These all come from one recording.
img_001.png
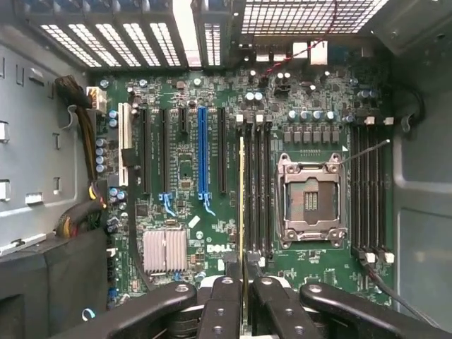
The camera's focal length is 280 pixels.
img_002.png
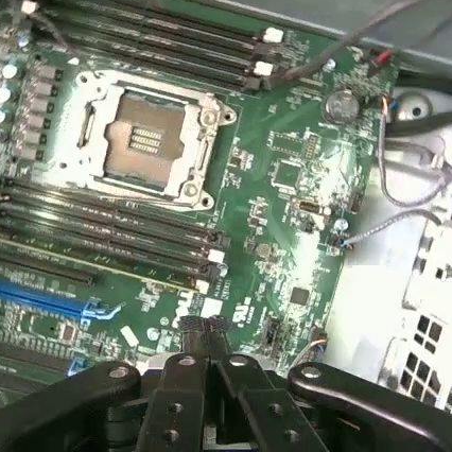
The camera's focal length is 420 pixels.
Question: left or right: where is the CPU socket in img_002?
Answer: left

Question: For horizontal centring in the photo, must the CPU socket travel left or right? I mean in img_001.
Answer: left

